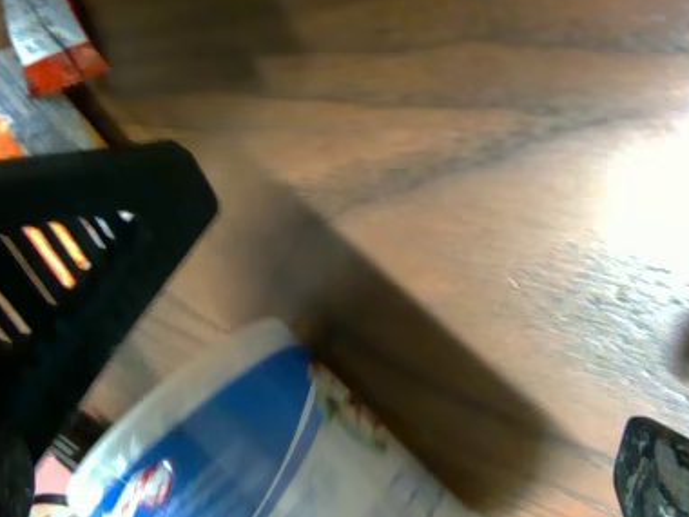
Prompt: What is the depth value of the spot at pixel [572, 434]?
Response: Seen from the camera, the spot at pixel [572, 434] lies at a depth of 5 in.

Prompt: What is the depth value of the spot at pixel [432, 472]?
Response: Seen from the camera, the spot at pixel [432, 472] lies at a depth of 7 in.

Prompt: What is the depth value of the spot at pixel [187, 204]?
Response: Seen from the camera, the spot at pixel [187, 204] lies at a depth of 4 in.

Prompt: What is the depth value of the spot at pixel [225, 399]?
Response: Seen from the camera, the spot at pixel [225, 399] lies at a depth of 5 in.

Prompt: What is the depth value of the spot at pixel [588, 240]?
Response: Seen from the camera, the spot at pixel [588, 240] lies at a depth of 4 in.

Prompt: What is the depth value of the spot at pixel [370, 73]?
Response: Seen from the camera, the spot at pixel [370, 73] lies at a depth of 5 in.

